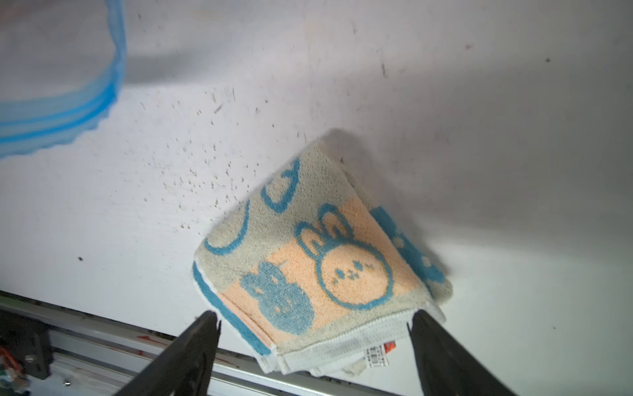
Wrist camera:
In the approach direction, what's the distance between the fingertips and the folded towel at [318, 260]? ~5.1 cm
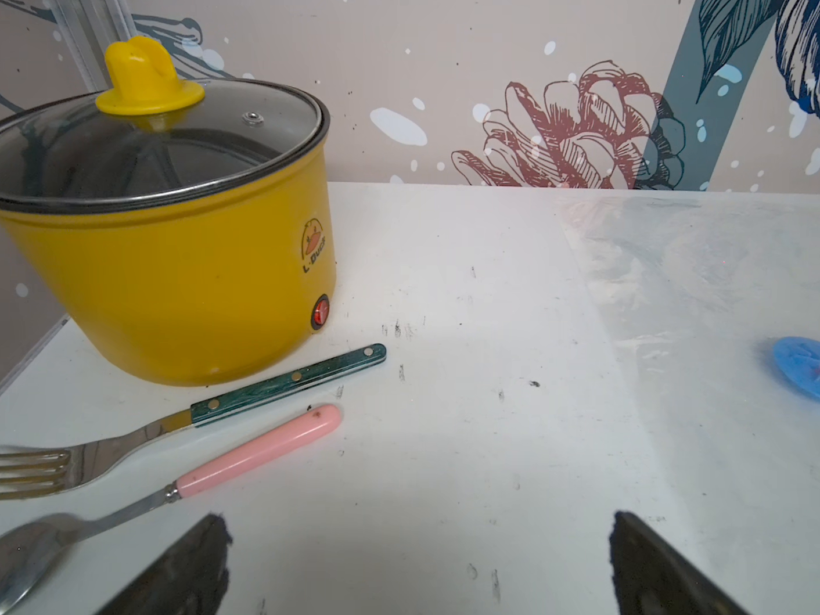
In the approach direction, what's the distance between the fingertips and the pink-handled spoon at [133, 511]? ~6.4 cm
